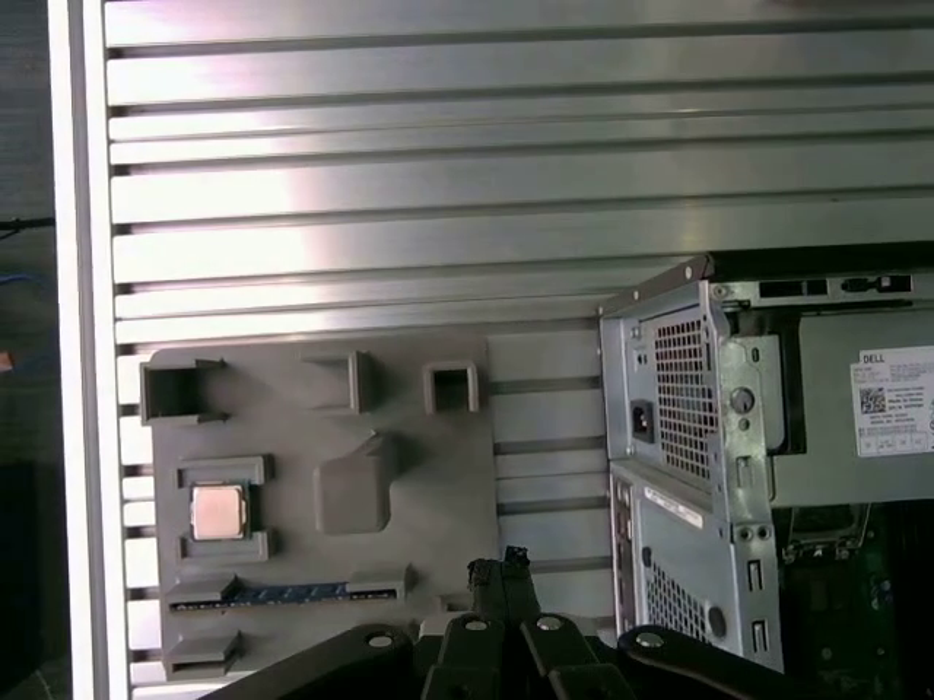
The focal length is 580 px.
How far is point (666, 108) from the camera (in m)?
0.394
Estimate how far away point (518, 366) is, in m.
0.385
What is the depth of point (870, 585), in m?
0.369
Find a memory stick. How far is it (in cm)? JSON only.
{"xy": [285, 592], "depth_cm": 35.7}
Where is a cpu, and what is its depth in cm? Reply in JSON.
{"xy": [216, 511], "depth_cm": 35.5}
